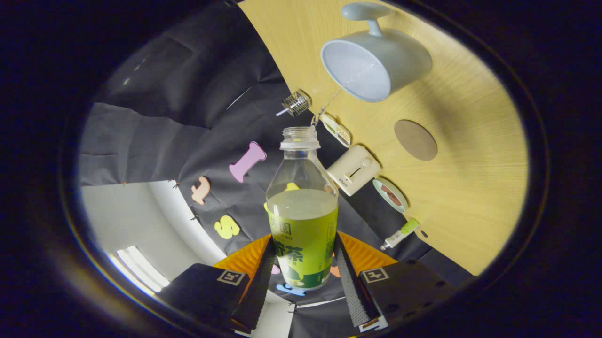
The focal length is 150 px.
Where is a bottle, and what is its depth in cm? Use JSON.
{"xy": [302, 194], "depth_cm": 10.7}
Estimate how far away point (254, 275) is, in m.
0.069
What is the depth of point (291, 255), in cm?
11.0
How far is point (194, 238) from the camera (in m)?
1.144
